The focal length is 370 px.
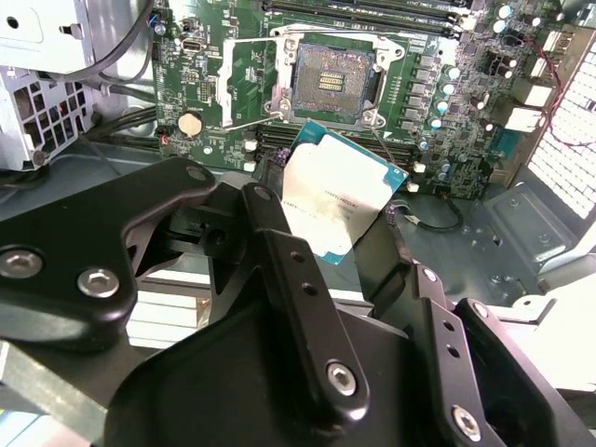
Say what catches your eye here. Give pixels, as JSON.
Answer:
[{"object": "cpu cover", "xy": [228, 84]}]

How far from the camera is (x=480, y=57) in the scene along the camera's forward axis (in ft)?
0.920

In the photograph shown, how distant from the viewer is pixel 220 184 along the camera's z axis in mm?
116

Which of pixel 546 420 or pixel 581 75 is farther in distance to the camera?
pixel 581 75

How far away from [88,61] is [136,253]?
0.184 meters

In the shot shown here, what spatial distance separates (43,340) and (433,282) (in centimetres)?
10.2

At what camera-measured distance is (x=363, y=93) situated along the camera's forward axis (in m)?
0.298

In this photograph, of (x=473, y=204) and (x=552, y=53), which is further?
(x=473, y=204)

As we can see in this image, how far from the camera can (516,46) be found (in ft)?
0.889

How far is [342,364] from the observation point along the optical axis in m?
0.066

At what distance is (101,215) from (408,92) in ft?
0.904

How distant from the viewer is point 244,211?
10.7 centimetres

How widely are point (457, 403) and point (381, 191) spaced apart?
0.088 metres

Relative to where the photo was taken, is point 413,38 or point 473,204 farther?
point 473,204

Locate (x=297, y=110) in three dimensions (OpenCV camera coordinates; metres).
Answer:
(0.000, -0.093, 0.307)

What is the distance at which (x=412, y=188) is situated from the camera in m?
0.328

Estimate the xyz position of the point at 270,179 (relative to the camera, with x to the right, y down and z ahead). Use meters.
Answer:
(-0.010, -0.015, 0.133)

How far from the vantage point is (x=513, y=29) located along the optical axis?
267 millimetres
